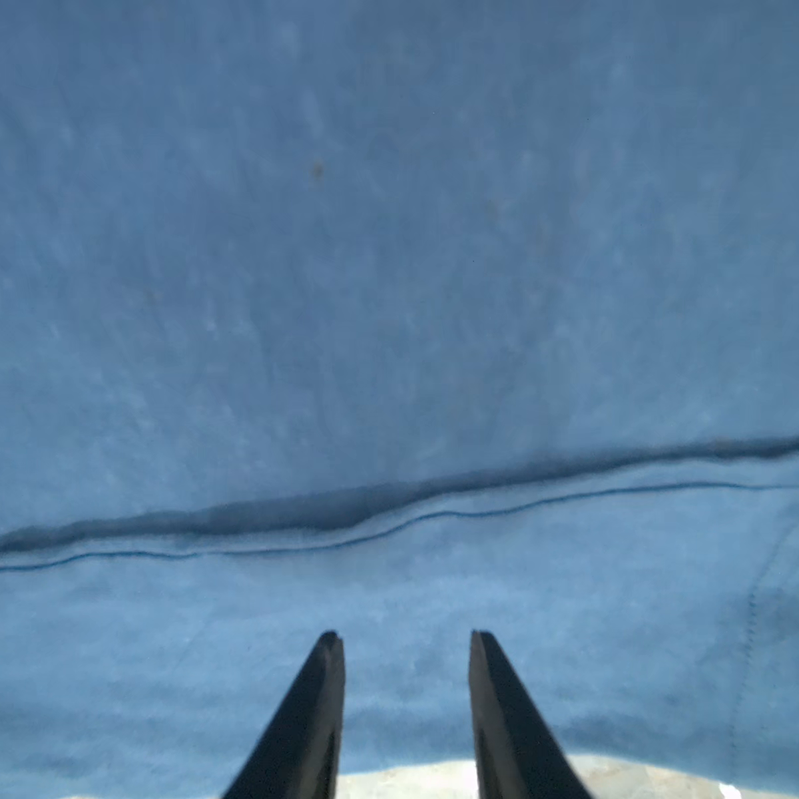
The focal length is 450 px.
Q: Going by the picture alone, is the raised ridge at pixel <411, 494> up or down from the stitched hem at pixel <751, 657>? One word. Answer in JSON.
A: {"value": "up"}
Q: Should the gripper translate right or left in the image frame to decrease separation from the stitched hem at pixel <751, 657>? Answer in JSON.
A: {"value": "right"}
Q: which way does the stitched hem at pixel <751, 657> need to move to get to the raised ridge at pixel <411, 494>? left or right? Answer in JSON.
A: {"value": "left"}
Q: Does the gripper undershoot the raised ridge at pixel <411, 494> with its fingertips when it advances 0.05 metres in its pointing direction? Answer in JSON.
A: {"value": false}
